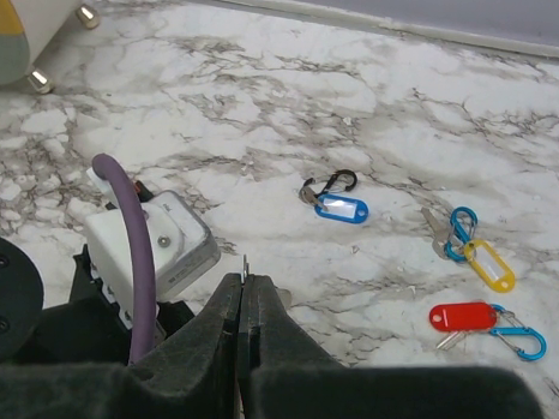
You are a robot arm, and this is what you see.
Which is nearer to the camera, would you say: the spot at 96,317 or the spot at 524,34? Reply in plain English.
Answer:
For the spot at 96,317 versus the spot at 524,34, closer to the camera is the spot at 96,317.
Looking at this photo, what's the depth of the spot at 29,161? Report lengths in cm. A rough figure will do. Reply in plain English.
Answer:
From where the picture was taken, the spot at 29,161 is about 50 cm away.
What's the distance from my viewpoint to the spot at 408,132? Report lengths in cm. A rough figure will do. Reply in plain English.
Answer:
The camera's distance to the spot at 408,132 comes out to 48 cm.
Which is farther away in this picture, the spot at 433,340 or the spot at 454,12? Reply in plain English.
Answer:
Measured from the camera, the farther of the spot at 433,340 and the spot at 454,12 is the spot at 454,12.
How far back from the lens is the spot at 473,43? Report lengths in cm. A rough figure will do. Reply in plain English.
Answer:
Relative to the camera, the spot at 473,43 sits at a depth of 54 cm.
